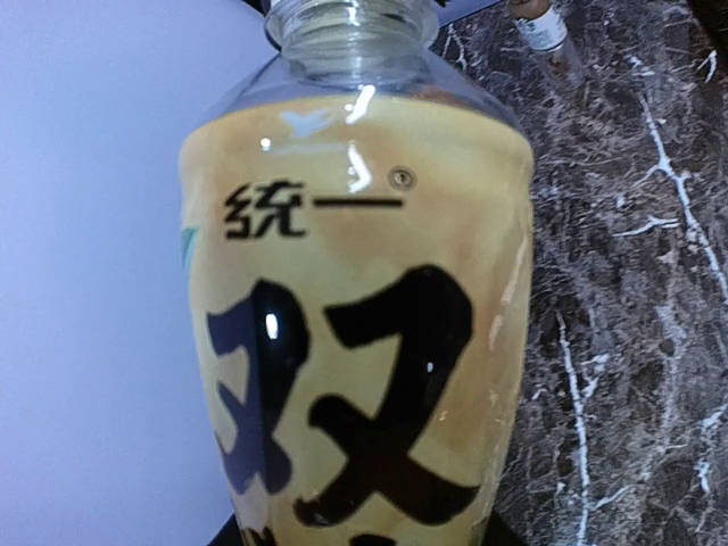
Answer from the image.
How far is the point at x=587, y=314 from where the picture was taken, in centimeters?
33.1

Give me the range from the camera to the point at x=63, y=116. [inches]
17.9

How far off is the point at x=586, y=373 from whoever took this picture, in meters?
0.315

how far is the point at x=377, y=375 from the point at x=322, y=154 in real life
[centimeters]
2.9

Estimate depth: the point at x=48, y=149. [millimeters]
440

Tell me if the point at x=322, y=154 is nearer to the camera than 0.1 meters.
Yes.

